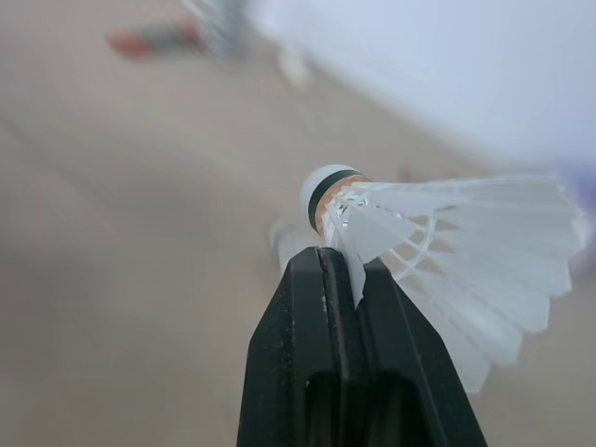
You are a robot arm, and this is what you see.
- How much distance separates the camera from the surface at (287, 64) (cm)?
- About 49.9 centimeters.
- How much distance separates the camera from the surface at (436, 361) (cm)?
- About 6.0 centimeters.
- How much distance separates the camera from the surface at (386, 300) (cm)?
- About 6.7 centimeters.
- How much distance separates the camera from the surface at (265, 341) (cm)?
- About 6.2 centimeters.
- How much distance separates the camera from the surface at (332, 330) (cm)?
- About 6.2 centimeters.
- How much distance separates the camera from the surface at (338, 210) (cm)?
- About 9.8 centimeters.
